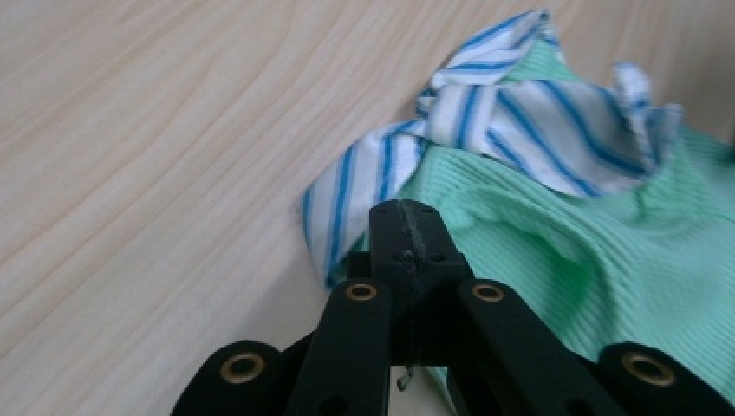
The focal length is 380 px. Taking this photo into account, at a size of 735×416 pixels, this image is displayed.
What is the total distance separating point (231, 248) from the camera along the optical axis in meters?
0.130

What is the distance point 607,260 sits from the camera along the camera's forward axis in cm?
9.6

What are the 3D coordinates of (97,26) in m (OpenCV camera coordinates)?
(-0.119, -0.080, 0.166)

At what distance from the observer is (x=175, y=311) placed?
0.121 metres

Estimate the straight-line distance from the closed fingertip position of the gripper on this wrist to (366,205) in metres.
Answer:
0.013

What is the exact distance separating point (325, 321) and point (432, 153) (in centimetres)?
7.6

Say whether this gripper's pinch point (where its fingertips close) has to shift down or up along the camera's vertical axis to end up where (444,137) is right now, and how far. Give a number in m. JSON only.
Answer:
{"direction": "up", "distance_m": 0.030}

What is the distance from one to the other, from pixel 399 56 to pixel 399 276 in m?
0.126

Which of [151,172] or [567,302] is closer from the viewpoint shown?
[567,302]

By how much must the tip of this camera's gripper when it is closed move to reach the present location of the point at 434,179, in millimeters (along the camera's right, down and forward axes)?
(11, -15, 6)

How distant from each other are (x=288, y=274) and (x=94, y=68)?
123 mm

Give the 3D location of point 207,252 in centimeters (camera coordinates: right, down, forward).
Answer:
(-5.5, 1.6, 12.9)

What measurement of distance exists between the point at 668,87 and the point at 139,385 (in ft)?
0.814

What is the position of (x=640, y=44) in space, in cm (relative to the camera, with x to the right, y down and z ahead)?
(13.9, -8.2, 18.8)

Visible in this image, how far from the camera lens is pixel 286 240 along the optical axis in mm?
133

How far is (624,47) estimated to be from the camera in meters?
0.186

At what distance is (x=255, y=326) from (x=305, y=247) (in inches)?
1.19

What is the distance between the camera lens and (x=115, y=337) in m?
0.116

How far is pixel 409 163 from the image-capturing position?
123 millimetres

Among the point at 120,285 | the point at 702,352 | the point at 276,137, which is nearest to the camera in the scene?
the point at 702,352

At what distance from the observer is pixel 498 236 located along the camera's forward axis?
4.42 inches

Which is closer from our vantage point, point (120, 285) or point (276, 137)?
point (120, 285)

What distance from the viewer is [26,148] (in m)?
0.140

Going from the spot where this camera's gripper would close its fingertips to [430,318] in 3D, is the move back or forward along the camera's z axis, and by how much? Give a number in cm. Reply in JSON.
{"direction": "back", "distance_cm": 3.4}

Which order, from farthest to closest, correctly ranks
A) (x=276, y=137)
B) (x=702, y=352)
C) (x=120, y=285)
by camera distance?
(x=276, y=137) > (x=120, y=285) > (x=702, y=352)

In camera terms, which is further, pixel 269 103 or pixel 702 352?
pixel 269 103

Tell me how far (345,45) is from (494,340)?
0.151 metres
